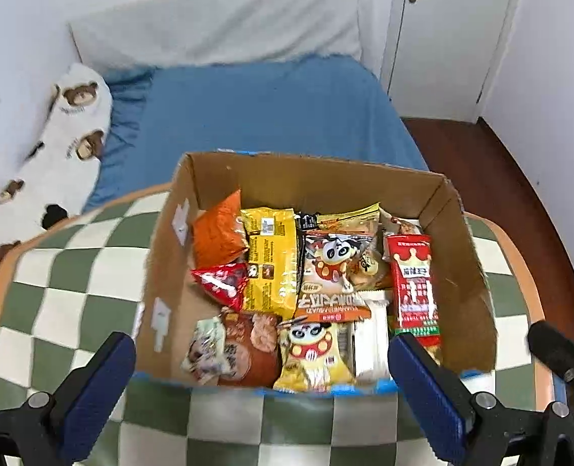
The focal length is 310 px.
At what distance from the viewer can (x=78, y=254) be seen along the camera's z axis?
0.373 metres

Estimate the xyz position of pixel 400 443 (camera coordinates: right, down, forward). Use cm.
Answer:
(14.1, 24.5, 28.7)

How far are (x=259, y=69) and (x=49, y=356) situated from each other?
56.52 inches

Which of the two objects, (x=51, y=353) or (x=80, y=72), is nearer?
(x=51, y=353)

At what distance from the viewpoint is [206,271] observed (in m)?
0.317

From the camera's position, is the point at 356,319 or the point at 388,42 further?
the point at 388,42

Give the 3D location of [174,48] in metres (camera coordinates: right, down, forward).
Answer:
(-0.555, -0.956, 1.318)

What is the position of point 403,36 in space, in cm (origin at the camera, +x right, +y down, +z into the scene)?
(70.2, -113.6, 145.5)

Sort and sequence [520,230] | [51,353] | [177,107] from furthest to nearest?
[520,230] → [177,107] → [51,353]

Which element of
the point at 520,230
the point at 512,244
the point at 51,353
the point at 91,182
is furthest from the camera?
the point at 520,230

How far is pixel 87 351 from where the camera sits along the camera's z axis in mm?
300

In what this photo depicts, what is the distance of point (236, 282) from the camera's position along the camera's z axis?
1.052 ft

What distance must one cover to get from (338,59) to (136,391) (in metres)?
1.633

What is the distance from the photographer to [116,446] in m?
0.249

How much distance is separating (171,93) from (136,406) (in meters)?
1.311

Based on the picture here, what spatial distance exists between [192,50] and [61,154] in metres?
0.859

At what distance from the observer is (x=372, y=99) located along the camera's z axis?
1.217 meters

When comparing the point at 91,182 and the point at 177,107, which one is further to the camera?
the point at 177,107

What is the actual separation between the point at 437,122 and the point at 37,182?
7.695 feet

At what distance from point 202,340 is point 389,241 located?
0.239 meters

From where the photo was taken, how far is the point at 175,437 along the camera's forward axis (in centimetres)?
26.9

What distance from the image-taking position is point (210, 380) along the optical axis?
299 mm

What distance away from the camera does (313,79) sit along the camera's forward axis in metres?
1.299
